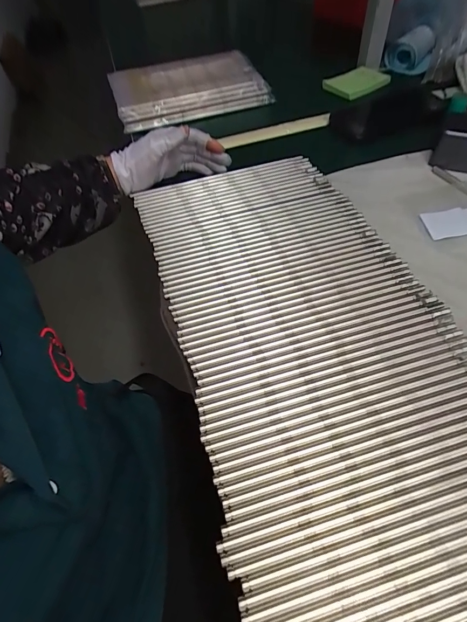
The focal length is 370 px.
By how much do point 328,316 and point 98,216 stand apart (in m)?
0.298

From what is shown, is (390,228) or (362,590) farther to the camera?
(390,228)

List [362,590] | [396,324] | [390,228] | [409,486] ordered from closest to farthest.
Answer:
[362,590], [409,486], [396,324], [390,228]

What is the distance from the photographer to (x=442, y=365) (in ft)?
1.011

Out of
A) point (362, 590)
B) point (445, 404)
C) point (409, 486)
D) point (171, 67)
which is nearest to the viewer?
point (362, 590)

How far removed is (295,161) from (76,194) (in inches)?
11.38

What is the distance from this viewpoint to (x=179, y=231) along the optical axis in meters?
0.437

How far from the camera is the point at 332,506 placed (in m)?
0.247

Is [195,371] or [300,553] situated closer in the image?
[300,553]

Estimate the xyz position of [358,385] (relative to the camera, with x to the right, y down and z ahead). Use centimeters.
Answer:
(10.3, 6.1, 30.1)

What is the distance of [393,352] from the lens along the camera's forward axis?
0.317 meters

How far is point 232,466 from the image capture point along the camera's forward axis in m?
0.268

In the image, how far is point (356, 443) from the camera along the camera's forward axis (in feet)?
0.895

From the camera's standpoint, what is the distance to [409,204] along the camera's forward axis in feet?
1.437

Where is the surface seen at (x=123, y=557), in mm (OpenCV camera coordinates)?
(-90, 203, 302)

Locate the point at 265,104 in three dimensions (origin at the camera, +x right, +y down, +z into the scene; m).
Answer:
(0.055, -0.355, 0.631)

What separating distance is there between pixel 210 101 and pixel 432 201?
41.3 centimetres

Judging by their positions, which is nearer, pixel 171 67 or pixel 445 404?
pixel 445 404

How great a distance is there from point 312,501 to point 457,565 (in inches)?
3.59

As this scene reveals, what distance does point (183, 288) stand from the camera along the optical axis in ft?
1.234

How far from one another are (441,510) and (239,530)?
13.4cm

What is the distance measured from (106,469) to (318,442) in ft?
0.542

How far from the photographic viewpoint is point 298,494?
9.99 inches
